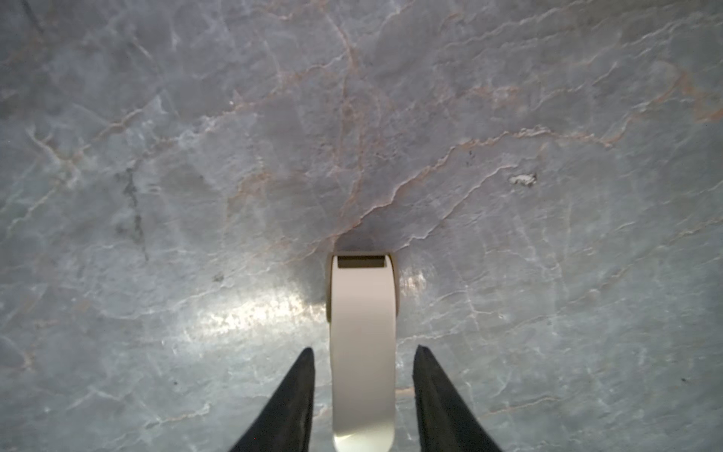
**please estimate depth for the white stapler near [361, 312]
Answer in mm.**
Maybe 87 mm.

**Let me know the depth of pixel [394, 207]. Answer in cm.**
Pixel [394, 207] sits about 11.1 cm away.

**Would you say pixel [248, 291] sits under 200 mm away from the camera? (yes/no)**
yes

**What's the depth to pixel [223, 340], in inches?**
Estimated at 4.7 in.

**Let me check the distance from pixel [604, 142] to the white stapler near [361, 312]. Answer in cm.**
I get 12.4 cm.

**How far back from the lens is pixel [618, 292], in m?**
The depth is 0.128 m.

